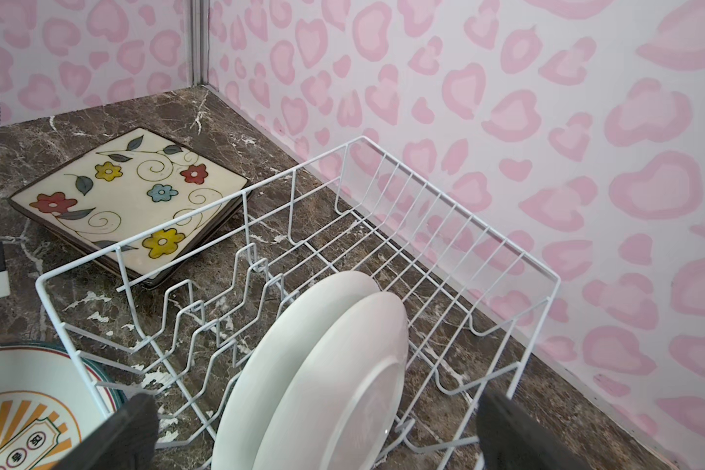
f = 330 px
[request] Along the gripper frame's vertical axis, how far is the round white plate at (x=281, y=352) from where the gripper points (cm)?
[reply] Move 7.4 cm down.
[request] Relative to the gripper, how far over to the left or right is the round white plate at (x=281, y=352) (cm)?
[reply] That's 2.3 cm left.
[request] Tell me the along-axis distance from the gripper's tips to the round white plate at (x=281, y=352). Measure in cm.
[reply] I'd say 9.0 cm.
